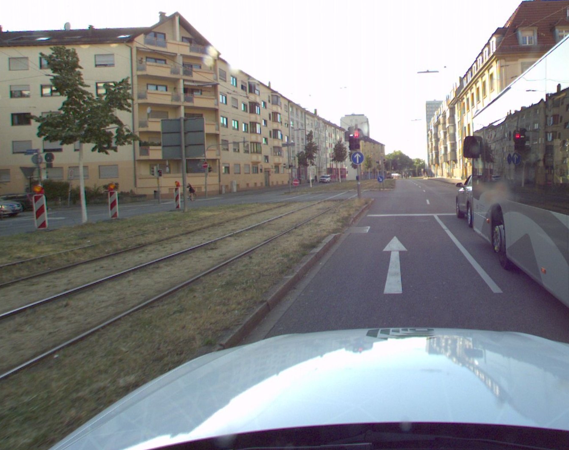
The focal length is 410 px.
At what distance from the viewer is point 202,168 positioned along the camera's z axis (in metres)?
48.0

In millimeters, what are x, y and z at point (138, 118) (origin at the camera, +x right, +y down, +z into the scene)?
(-14127, -10876, 46401)

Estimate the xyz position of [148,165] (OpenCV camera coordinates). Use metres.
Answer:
(-13.18, -6.23, 47.30)

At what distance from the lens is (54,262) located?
1010 cm

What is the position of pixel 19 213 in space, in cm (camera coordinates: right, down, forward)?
(-1684, -108, 3338)

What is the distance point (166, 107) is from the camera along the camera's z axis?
155 feet

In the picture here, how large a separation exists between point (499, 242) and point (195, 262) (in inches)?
215

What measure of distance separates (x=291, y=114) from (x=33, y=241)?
2760 inches

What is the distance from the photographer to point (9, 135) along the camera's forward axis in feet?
162

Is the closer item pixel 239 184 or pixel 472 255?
pixel 472 255

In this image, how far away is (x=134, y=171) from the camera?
152ft

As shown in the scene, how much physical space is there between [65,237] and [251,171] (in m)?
46.8

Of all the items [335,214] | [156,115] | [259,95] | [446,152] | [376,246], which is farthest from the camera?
[446,152]

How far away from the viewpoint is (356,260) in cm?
757

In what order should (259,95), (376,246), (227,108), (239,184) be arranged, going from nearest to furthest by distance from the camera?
(376,246)
(227,108)
(239,184)
(259,95)

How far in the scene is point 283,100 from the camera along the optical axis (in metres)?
74.3

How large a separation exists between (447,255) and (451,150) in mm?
58428

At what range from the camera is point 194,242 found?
37.4 feet

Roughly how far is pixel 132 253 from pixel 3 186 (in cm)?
4641

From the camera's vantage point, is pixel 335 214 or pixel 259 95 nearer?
pixel 335 214

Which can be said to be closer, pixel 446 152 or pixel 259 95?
pixel 259 95

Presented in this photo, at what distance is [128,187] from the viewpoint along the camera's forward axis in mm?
46846

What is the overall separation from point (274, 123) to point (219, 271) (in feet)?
209
